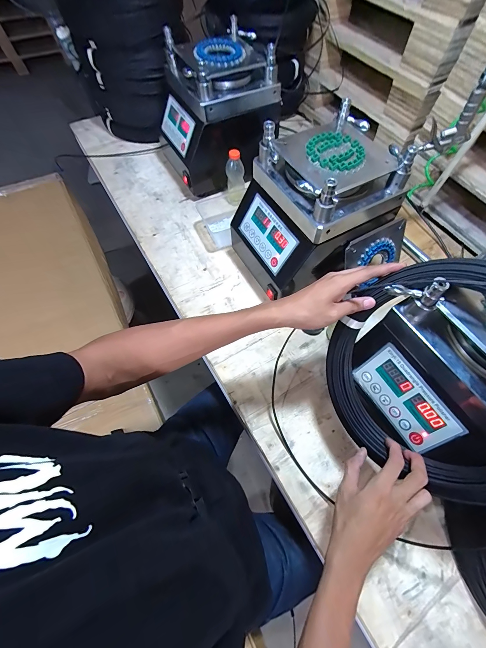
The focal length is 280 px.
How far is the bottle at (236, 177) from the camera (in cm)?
74.8
